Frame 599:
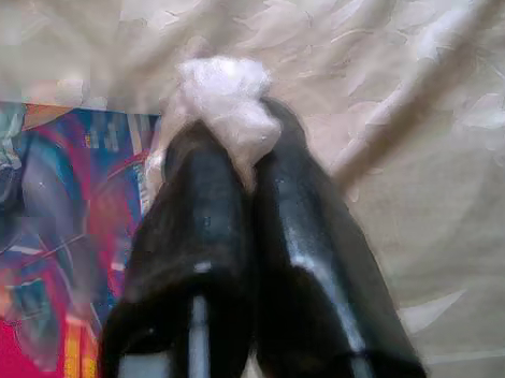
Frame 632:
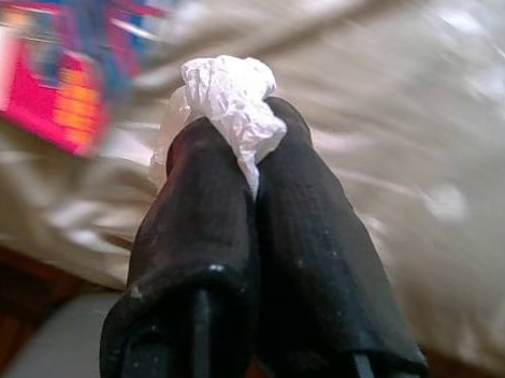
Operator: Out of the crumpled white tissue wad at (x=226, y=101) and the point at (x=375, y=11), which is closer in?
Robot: The crumpled white tissue wad at (x=226, y=101).
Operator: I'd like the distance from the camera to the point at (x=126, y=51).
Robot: 23.3 centimeters.
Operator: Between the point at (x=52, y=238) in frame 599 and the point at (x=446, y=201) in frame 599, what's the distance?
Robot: 19.7 centimeters.
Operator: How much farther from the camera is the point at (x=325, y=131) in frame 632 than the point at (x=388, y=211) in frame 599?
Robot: 5.0 centimeters.
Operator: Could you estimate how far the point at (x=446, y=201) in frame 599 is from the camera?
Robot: 22.4 centimeters.
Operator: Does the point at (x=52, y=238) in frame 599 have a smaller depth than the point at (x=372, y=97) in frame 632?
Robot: Yes.
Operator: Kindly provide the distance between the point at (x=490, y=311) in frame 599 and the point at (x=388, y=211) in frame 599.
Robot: 6.3 centimeters.
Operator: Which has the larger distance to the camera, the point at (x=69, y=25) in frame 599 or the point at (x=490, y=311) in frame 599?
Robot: The point at (x=69, y=25) in frame 599.
